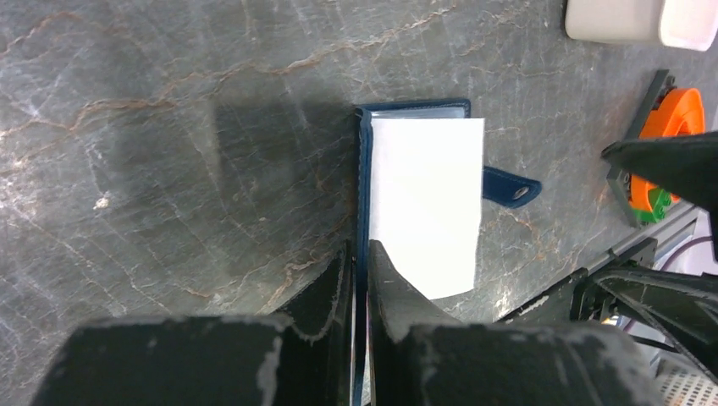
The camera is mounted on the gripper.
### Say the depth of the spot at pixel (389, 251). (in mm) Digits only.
187

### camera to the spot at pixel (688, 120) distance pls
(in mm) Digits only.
371

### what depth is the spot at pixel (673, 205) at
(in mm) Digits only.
503

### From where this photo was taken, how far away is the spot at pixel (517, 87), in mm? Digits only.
240

